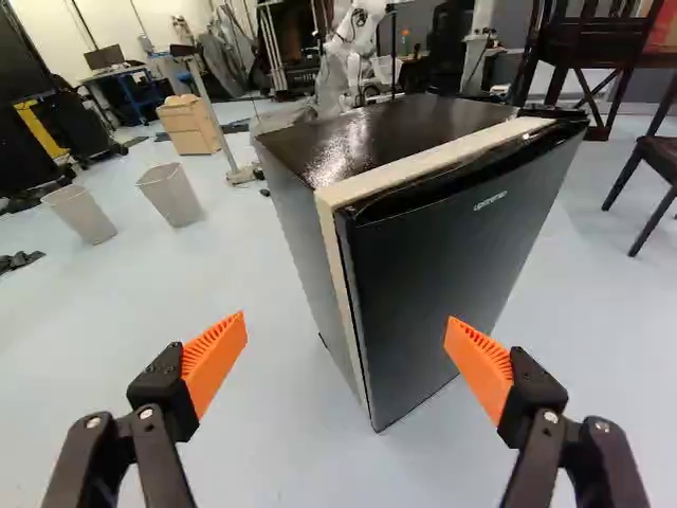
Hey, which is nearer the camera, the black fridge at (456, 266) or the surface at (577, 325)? the black fridge at (456, 266)
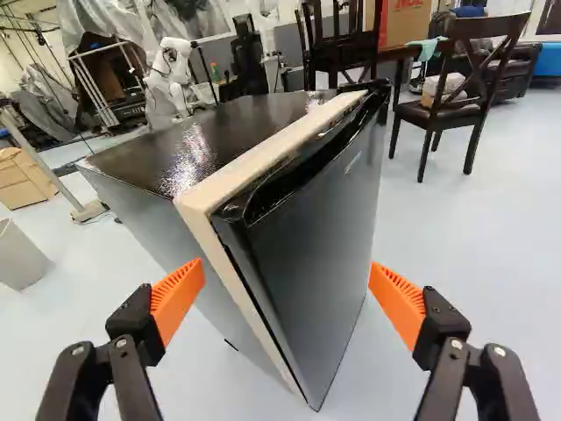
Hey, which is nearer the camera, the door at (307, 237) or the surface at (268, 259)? the surface at (268, 259)
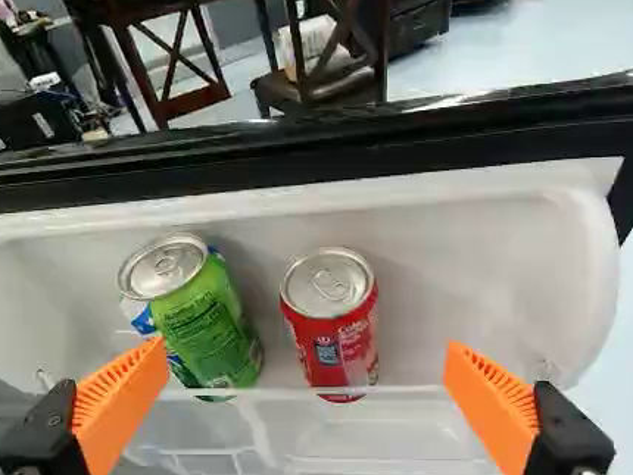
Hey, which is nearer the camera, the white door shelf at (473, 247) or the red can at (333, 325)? the red can
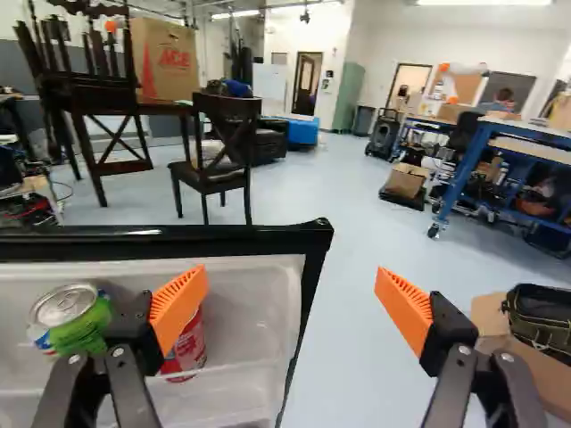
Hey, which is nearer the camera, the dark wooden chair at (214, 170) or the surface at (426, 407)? the surface at (426, 407)
